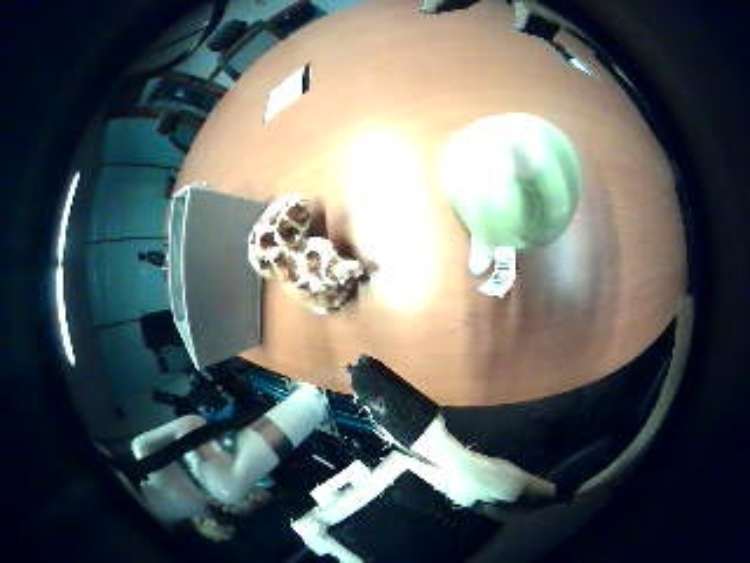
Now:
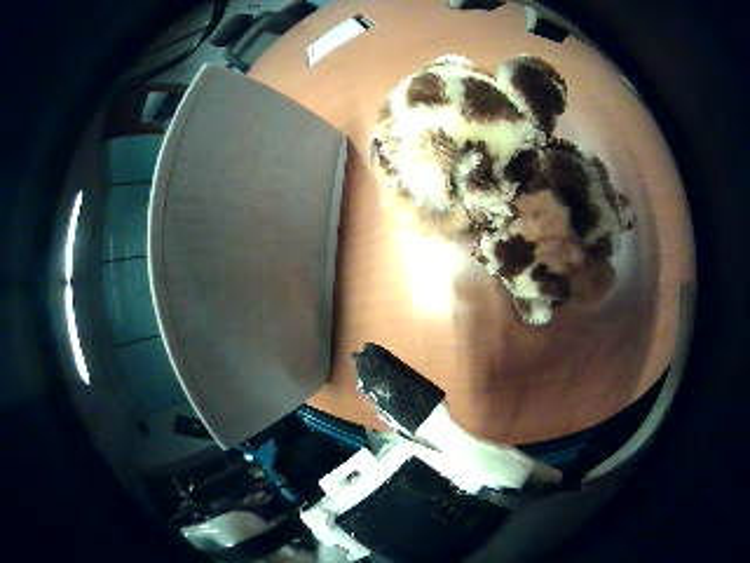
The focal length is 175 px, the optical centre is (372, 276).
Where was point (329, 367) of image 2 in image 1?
[260, 329]
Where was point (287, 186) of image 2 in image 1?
[234, 242]
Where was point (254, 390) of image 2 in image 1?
[217, 334]
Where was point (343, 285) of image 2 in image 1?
[265, 286]
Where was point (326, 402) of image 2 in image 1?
[257, 355]
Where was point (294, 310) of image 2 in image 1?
[238, 297]
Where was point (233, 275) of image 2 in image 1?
[212, 281]
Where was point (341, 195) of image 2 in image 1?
hidden
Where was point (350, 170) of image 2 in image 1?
hidden
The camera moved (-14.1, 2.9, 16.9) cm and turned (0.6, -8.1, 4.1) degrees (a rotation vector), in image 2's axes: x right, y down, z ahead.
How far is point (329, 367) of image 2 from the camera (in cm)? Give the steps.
Same point in image 1: (260, 329)
Lens distortion: too large to triangulate
Depth by eye ~ 21.6 cm
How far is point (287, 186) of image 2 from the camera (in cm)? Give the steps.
Same point in image 1: (234, 242)
Lens distortion: too large to triangulate
Depth by eye ~ 11.9 cm
